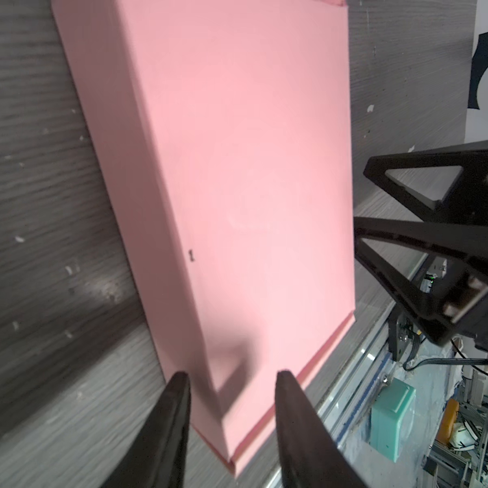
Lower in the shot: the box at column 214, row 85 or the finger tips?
the finger tips
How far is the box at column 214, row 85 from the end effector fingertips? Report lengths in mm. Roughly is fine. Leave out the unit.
91
